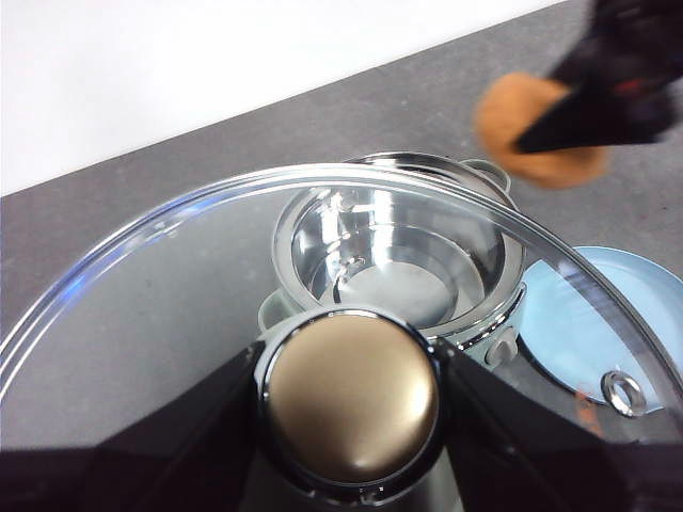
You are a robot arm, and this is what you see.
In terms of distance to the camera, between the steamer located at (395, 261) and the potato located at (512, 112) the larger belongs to the steamer.
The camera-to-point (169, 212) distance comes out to eighteen centimetres.
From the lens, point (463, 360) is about eleven centimetres away.
